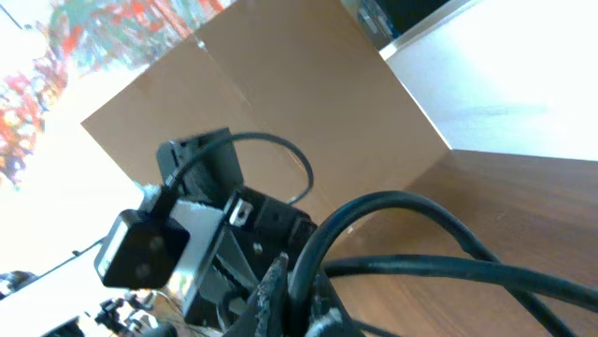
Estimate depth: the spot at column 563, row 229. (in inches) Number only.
19.0

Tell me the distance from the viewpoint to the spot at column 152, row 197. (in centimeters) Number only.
19.2

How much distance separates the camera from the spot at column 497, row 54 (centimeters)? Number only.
57.0

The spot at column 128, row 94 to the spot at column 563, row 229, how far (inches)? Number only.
39.5

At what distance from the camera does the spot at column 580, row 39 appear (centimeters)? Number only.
43.5

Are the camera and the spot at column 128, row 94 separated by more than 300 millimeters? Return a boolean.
True

